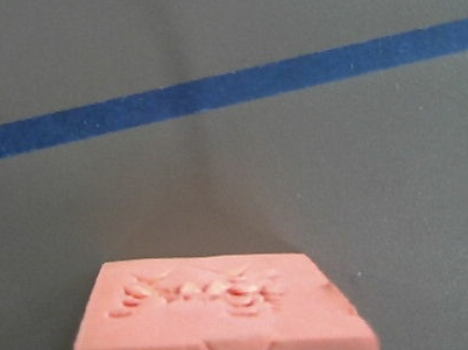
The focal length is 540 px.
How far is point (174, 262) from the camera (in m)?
0.157
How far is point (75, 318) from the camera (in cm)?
16.2
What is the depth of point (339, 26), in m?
0.165
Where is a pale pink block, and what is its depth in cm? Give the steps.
Pixel: (235, 318)
Edges: (84, 318), (360, 318)
Size in pixels = 360 − 84 = 276 px
Actual size ≈ 6.0 cm
Depth = focal length × actual size / size in pixels = 540 × 6.0 / 276 = 11.7 cm
